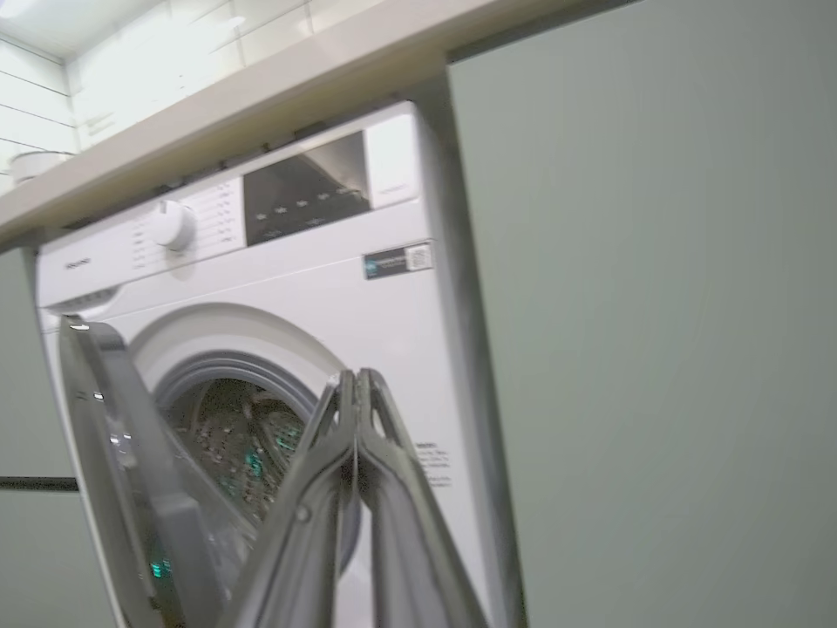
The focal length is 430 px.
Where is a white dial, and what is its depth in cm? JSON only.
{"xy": [173, 219], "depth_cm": 50.9}
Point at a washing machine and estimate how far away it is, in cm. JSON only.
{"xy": [282, 276], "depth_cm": 47.0}
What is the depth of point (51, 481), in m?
0.753
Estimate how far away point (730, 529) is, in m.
0.357
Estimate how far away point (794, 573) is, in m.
0.343
